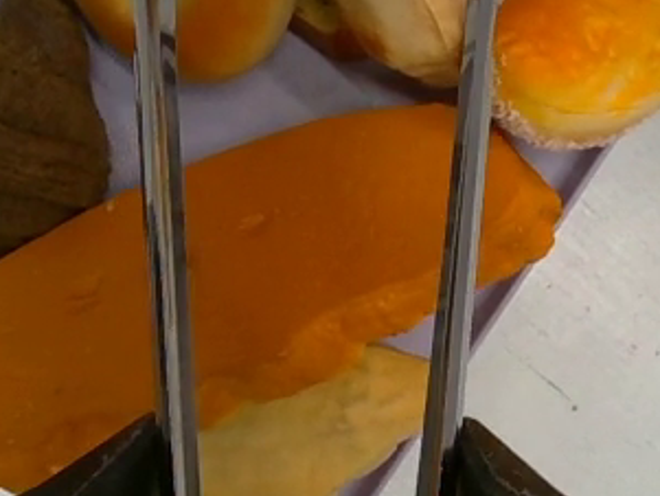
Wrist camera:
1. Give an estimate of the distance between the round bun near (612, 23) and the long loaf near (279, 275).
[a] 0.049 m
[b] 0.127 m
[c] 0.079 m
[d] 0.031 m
[b]
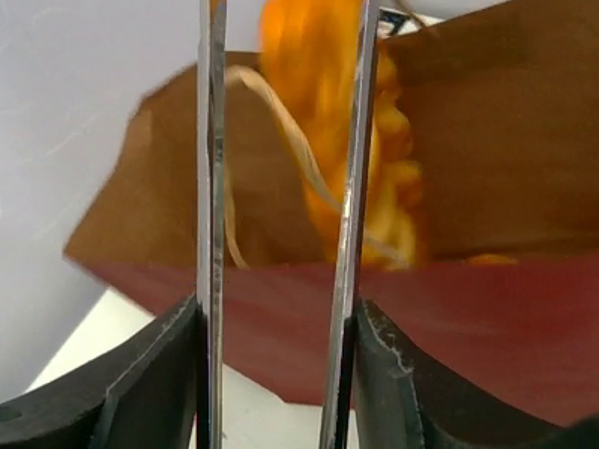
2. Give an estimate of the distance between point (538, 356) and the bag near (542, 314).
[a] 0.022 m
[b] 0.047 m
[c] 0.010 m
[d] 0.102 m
[b]
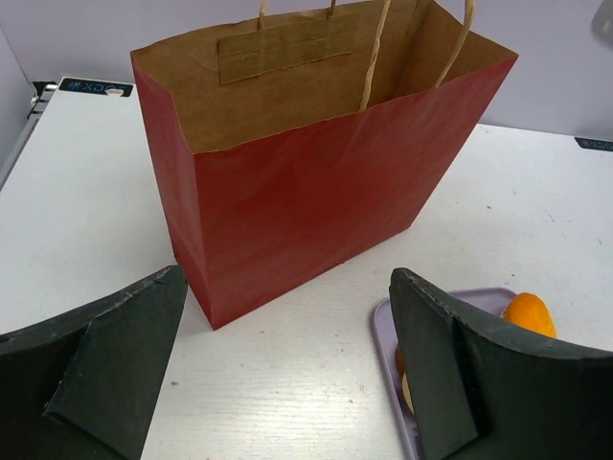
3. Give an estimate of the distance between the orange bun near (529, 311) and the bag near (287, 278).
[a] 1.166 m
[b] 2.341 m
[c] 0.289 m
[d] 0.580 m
[c]
